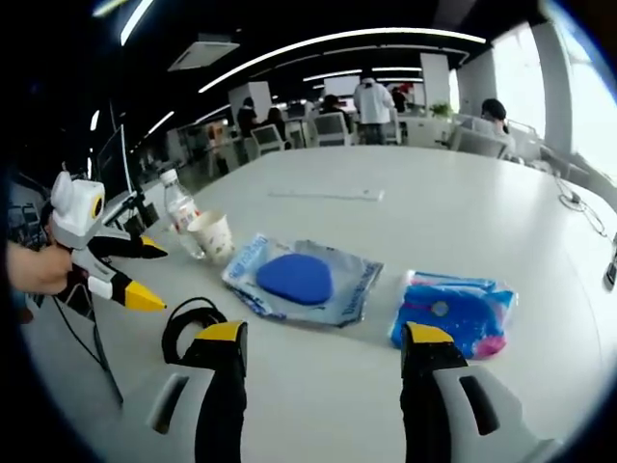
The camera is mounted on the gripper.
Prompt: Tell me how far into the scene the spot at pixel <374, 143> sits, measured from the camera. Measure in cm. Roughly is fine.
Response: 249 centimeters.

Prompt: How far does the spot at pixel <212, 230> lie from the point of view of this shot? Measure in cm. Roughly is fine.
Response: 28 centimeters.

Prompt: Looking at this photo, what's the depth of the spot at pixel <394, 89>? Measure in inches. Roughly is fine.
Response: 160 inches.

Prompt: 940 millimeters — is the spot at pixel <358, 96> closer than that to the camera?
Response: No.

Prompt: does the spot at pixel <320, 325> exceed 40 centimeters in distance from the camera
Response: No.

